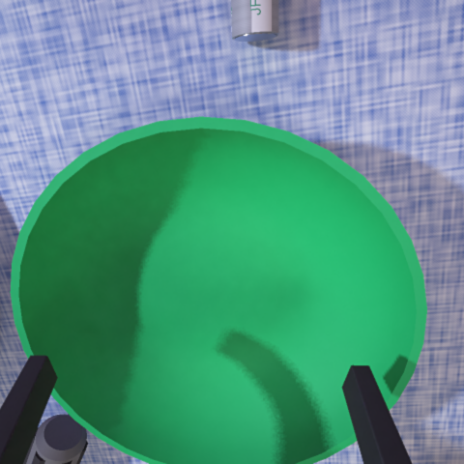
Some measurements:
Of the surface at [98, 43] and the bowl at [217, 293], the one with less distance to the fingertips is the bowl at [217, 293].
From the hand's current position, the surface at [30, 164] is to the left.
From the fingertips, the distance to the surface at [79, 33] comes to 12 cm.
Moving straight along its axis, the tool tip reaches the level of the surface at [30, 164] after 6 cm.
